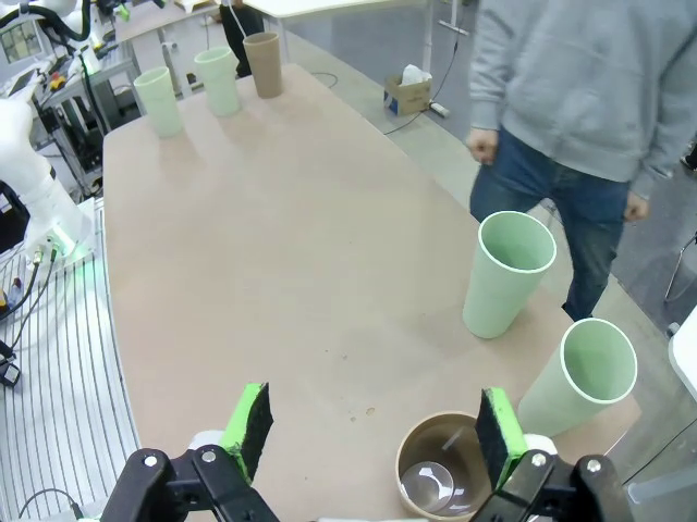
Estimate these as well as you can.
Question: Could you estimate how far the point at 270,360 is from the camera? Write numbers in words.
Answer: Five hundred eight millimetres

Question: what depth is the point at 403,133 at
Write numbers in words.
Answer: Two thousand two hundred five millimetres

Question: Find the distance between the point at 294,112 and the camera. Write numbers in words.
Answer: Eight hundred seventy-eight millimetres

Question: Depth reading at the point at 596,224? Write numbers in words.
Answer: Seven hundred seventy-two millimetres

Question: Is the point at 591,479 or the point at 665,395 the nearer one?
Answer: The point at 591,479

Question: camera to the point at 541,404 distance pls
Write numbers in words.
Answer: Three hundred forty-four millimetres

